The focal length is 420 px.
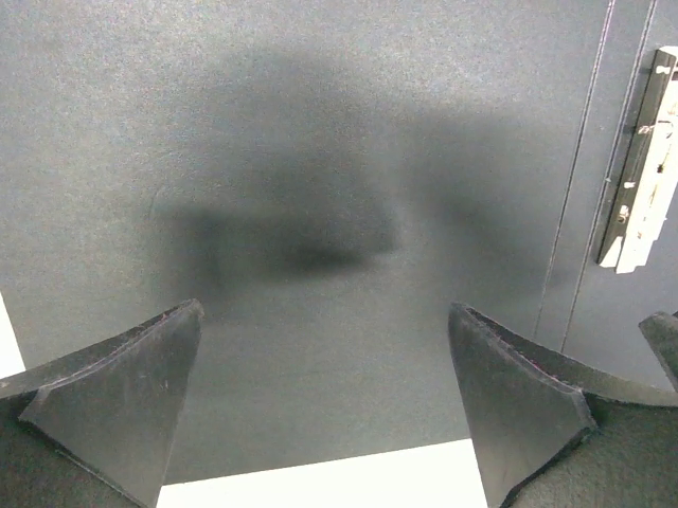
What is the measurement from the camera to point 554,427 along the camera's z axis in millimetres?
75

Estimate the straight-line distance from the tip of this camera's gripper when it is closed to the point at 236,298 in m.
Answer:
0.05

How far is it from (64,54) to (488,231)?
174mm

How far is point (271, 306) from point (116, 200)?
0.240 feet

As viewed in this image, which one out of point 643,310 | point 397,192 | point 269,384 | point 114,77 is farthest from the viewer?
point 643,310

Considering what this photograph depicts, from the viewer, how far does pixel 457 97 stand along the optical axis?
0.16m

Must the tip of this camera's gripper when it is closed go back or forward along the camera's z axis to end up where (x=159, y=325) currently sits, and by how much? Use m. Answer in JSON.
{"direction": "back", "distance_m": 0.031}

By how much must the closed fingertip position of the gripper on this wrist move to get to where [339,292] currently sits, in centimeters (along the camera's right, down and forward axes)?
(0.5, -0.4, 3.6)

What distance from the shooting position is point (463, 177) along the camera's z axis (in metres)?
0.18

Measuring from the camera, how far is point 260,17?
139mm

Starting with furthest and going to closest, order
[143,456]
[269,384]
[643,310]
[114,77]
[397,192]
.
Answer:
[643,310]
[269,384]
[397,192]
[114,77]
[143,456]

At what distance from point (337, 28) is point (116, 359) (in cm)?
12.6

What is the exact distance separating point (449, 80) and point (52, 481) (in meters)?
0.17

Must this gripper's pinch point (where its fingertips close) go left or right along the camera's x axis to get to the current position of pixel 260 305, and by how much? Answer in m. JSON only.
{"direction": "left", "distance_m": 0.029}

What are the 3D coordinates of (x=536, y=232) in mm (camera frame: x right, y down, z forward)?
(90, -12, 193)

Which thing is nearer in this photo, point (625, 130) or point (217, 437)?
point (625, 130)

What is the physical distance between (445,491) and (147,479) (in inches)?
8.02

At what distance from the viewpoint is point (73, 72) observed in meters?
0.13

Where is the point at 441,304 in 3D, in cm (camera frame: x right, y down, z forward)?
(4.7, 2.1, 19.8)

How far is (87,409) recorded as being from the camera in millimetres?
82

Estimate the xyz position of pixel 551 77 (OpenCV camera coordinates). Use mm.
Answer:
(84, -73, 165)

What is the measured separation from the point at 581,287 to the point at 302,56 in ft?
0.57

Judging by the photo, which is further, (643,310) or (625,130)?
(643,310)

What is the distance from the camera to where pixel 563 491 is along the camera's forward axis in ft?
0.24

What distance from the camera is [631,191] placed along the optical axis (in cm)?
18.7

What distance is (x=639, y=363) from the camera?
0.789 feet

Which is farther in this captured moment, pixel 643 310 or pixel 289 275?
pixel 643 310
